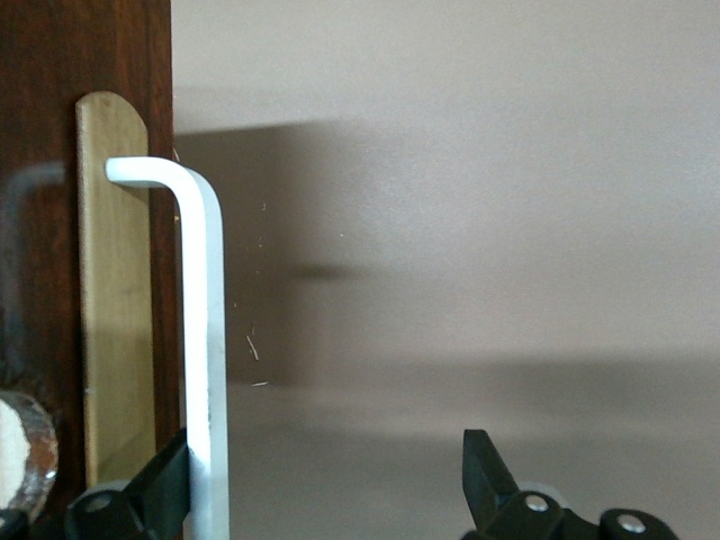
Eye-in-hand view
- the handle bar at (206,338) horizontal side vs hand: left
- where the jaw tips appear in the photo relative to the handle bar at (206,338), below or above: below
